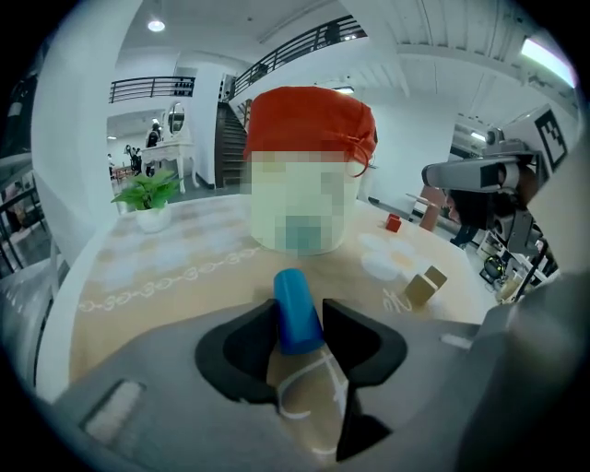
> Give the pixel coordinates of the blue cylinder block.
(298, 313)
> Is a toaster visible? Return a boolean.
False
